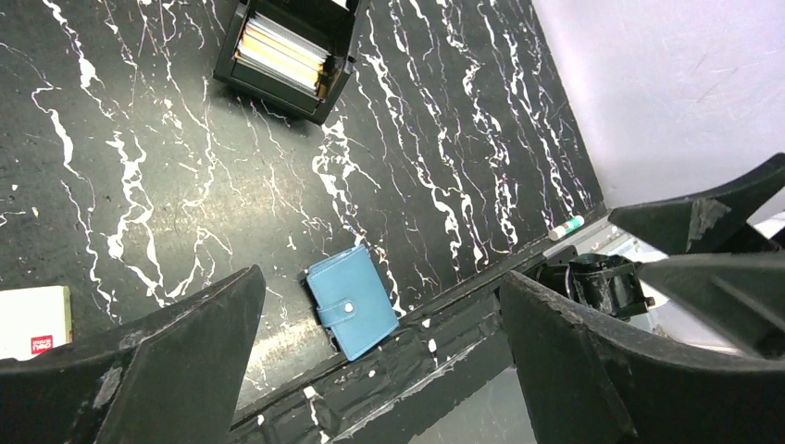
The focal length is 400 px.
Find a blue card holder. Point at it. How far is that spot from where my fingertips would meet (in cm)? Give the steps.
Where the fingertips would meet: pixel (378, 273), depth ≈ 14.9 cm
Blue card holder: pixel (355, 312), depth ≈ 43.6 cm
Forward = object depth - fingertip depth = 43.6 - 14.9 = 28.7 cm
Right of the fingertips ≈ -3.0 cm
Down from the fingertips ≈ 7.6 cm
Distance = √(forward² + right² + down²) = √(28.7² + (-3.0)² + 7.6²) = 29.8 cm
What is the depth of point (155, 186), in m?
0.38
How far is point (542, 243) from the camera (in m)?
0.64
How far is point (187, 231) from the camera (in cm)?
38.3
